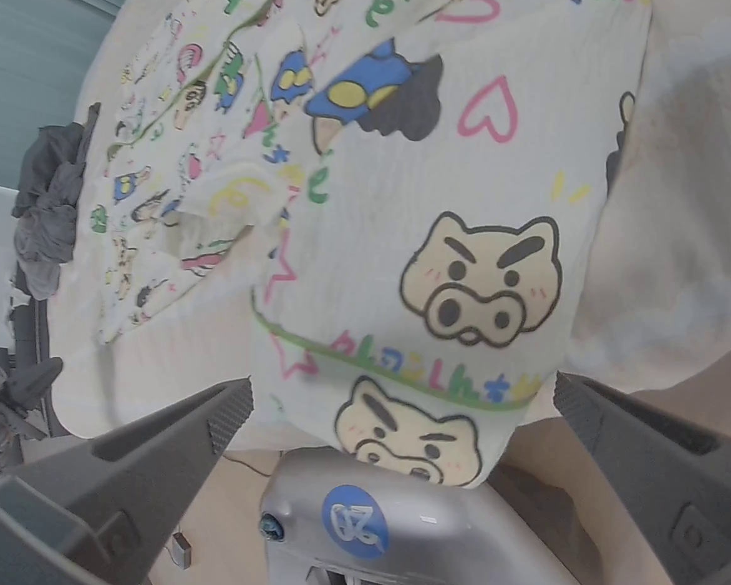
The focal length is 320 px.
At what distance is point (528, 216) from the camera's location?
0.284 feet

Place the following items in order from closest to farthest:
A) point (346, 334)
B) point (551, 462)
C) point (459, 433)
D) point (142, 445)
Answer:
point (142, 445)
point (459, 433)
point (346, 334)
point (551, 462)

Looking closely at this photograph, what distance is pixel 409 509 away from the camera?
1.093ft

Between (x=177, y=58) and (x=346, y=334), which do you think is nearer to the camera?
(x=346, y=334)

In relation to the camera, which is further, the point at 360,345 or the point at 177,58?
the point at 177,58

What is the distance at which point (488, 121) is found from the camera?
90mm

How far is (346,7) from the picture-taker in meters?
0.121

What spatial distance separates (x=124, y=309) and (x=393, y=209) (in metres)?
0.312

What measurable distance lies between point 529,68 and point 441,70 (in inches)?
1.26

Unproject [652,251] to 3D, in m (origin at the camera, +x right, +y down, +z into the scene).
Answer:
(0.079, -0.007, 0.070)

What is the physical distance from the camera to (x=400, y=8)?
0.365ft

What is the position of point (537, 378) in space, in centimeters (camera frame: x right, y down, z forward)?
(5.2, 2.8, 9.1)

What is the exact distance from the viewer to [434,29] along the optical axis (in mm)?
92

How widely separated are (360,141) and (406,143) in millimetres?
19

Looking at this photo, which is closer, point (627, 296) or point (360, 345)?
point (627, 296)

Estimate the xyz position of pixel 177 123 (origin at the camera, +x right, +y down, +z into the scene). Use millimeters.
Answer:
(-176, -145, 246)

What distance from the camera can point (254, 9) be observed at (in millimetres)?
191

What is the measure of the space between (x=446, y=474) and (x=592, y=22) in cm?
15.6

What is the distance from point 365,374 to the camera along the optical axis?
12.0 cm

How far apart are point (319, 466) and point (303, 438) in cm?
27.4

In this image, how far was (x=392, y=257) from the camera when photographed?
0.114 metres

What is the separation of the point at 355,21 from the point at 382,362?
5.97 inches

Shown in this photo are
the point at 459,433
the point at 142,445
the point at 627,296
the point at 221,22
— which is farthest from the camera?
the point at 221,22
